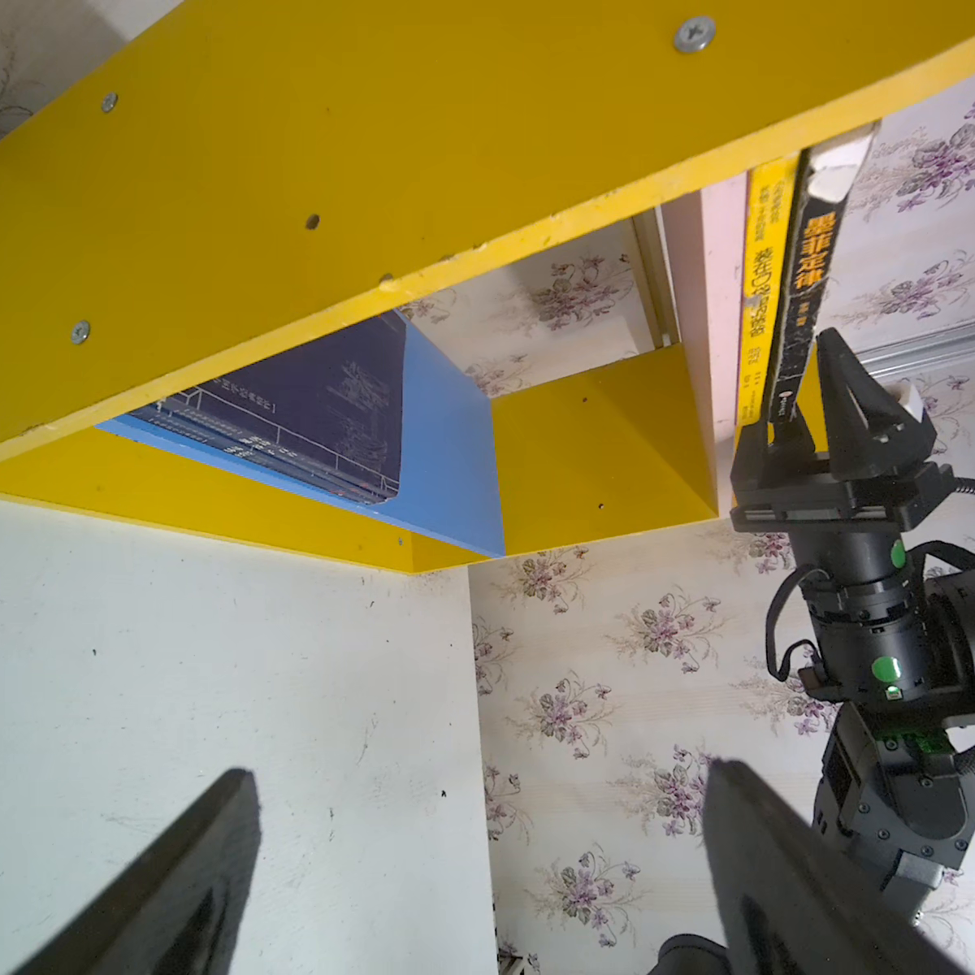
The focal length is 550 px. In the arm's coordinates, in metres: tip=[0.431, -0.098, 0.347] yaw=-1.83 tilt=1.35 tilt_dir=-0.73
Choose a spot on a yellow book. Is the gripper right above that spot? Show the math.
Yellow book: pixel (760, 279)
Where the gripper would land: left of the picture
Gap right in the picture ≈ 0.060 m
Gap up in the picture ≈ 0.153 m
Picture right, in the arm's axes = (cos(yaw), sin(yaw)) = (cos(-1.83), sin(-1.83)) = (-0.256, -0.967)
Picture up, in the arm's axes = (-sin(yaw), cos(yaw)) = (0.967, -0.256)
Move = gap right × picture right + gap up × picture up = 0.060 × (-0.256, -0.967) + 0.153 × (0.967, -0.256) = (0.133, -0.097) m
New position = tip + move = (0.431, -0.098) + (0.133, -0.097) = (0.564, -0.195) m
Length of the move = √(0.133² + (-0.097)²) = 0.165 m
Lined up (within 0.02 m)? 0.165 ≥ 0.02, so no
